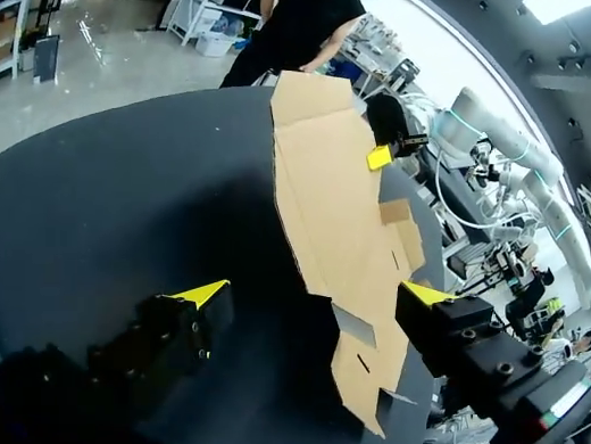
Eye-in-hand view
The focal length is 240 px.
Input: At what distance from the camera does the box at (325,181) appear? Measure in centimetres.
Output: 21.3 centimetres
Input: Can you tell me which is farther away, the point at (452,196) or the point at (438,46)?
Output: the point at (438,46)
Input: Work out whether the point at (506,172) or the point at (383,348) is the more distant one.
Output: the point at (506,172)
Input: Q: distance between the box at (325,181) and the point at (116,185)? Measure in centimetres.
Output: 23.8 centimetres
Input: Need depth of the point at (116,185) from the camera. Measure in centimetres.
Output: 22.1 centimetres
